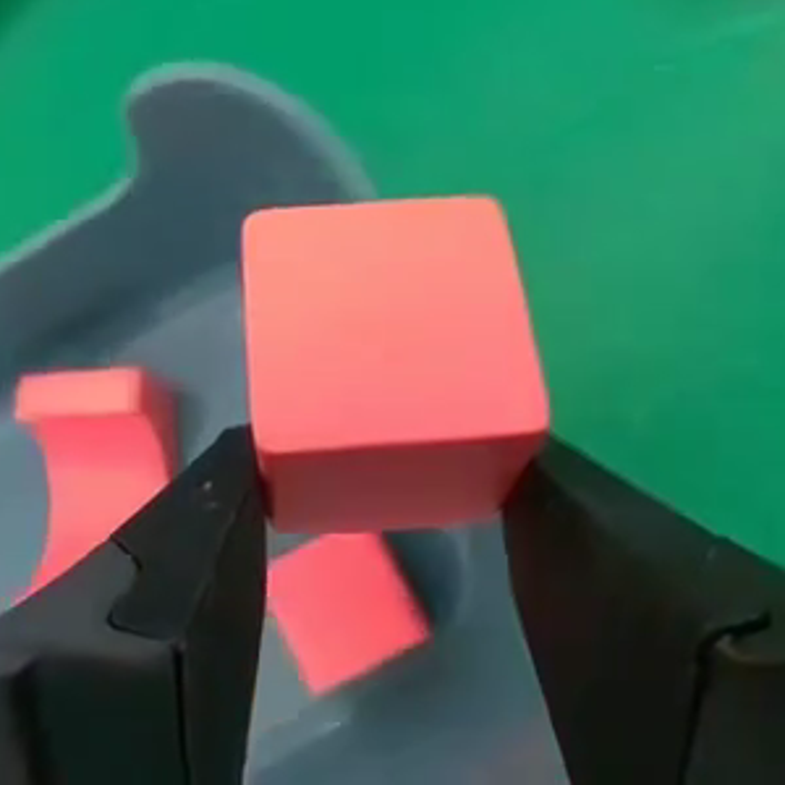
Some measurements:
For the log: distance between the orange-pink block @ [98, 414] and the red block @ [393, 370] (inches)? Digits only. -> 4.9
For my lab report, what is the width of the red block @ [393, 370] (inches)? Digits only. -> 1.1
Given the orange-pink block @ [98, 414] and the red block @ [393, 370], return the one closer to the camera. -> red block
